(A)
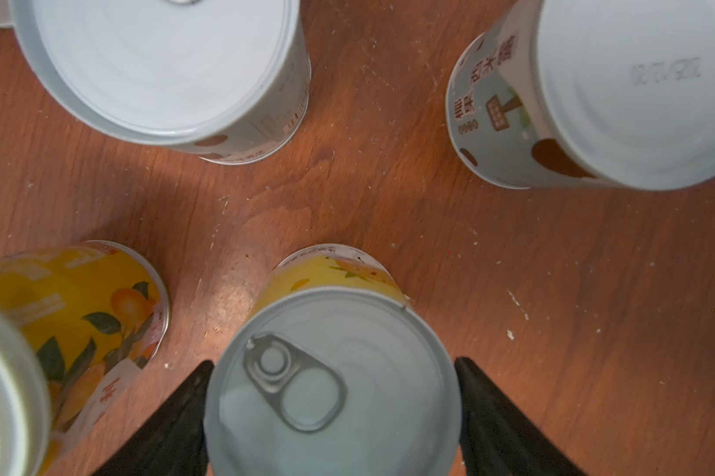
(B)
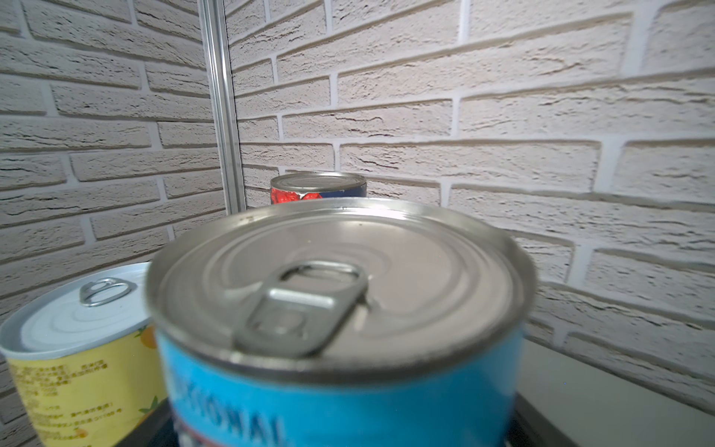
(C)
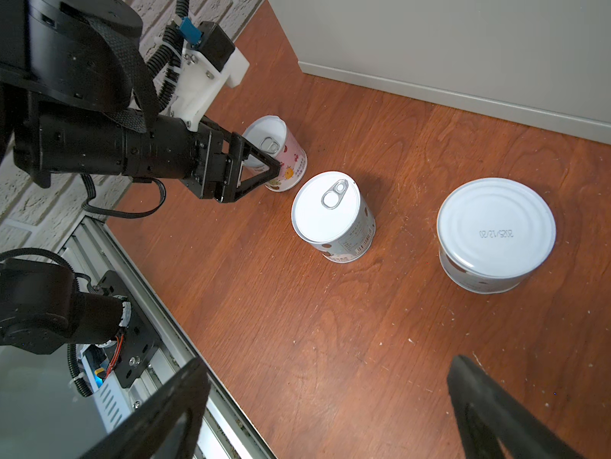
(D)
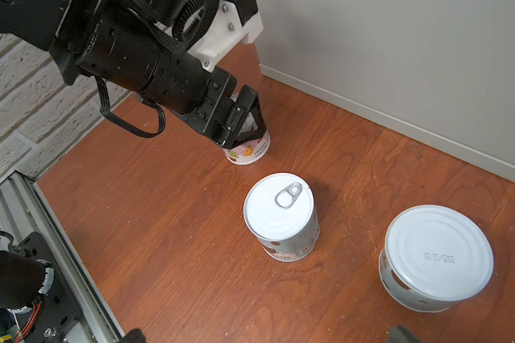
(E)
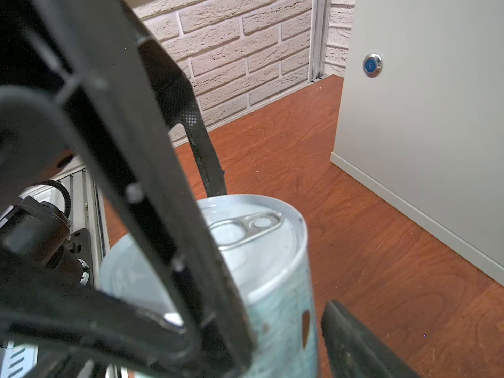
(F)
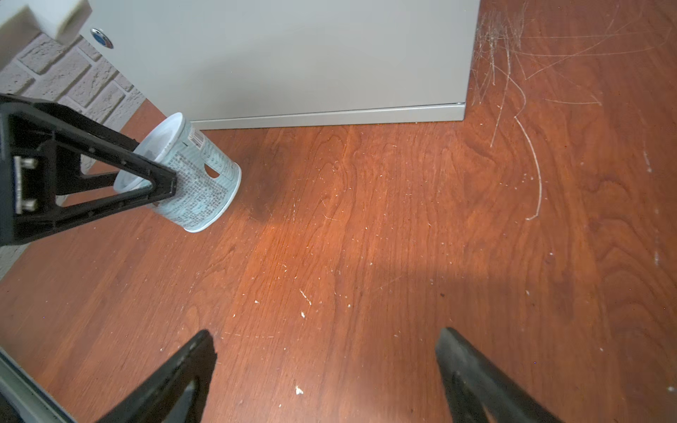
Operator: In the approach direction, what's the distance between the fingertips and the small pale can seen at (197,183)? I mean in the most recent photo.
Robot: 112 millimeters
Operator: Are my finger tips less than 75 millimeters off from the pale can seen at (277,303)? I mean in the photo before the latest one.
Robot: yes
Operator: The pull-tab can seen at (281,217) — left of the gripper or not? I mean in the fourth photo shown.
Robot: no
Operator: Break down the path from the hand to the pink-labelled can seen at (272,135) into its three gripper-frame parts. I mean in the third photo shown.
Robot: left: 64 millimeters, up: 35 millimeters, forward: 273 millimeters
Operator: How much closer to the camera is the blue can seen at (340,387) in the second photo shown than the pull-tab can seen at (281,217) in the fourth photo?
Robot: 230 millimeters
